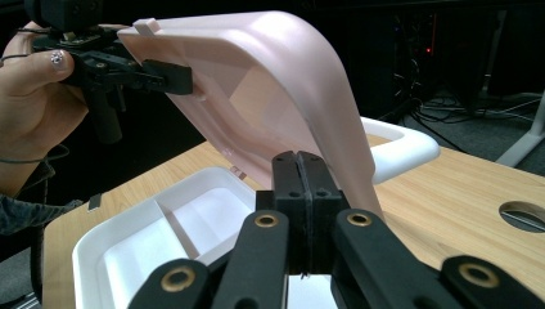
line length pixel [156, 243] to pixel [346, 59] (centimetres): 145.9
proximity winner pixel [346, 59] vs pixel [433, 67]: pixel [346, 59]
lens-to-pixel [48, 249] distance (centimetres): 46.0
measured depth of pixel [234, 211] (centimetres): 28.1
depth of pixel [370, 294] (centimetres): 5.3
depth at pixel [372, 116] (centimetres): 166.4
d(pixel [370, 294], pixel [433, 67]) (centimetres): 215.4
